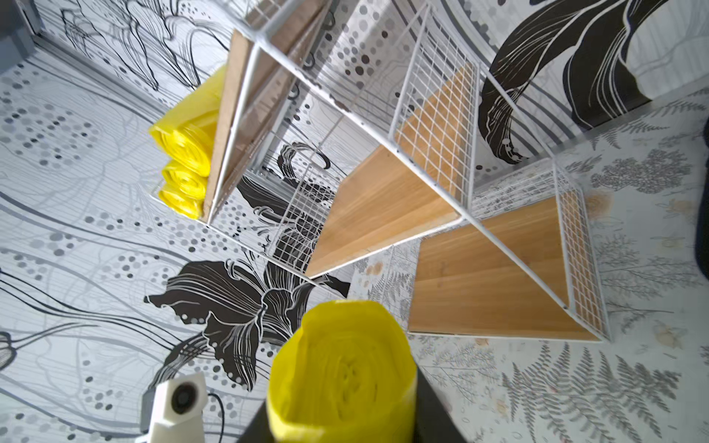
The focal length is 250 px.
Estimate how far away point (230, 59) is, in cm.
12.8
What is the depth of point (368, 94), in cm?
47.6
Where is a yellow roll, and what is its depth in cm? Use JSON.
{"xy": [323, 403], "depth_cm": 6.2}
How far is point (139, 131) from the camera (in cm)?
64.3
